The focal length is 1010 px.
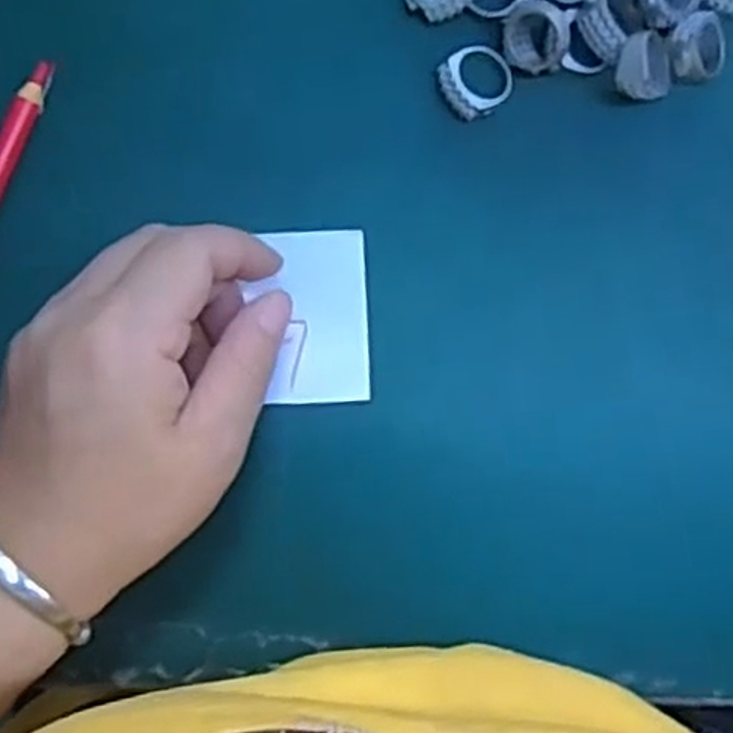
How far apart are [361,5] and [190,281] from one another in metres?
0.13

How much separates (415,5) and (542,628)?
0.21 meters

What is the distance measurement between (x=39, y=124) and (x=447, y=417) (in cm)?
17.0

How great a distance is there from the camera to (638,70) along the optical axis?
329 mm

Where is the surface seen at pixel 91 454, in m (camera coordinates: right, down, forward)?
(-0.075, 0.023, 0.274)

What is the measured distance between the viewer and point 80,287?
287mm

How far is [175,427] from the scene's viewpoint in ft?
0.93

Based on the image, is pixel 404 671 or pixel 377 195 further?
pixel 377 195

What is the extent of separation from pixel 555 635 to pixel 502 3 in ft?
0.69

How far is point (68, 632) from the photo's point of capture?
0.938 ft

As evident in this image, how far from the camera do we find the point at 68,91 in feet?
1.11

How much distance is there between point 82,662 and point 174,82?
0.641 feet

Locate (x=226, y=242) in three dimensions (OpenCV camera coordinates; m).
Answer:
(-0.041, -0.037, 0.294)

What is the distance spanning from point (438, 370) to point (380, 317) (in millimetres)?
26

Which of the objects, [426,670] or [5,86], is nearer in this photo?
[426,670]

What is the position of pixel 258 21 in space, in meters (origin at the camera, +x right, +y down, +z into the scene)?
(-0.038, -0.120, 0.341)

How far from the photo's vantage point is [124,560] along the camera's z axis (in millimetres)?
286

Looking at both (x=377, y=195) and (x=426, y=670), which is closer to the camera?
(x=426, y=670)

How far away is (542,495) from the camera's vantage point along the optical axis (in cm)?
34.4

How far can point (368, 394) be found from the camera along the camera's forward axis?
1.098 ft

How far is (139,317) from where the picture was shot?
0.27m
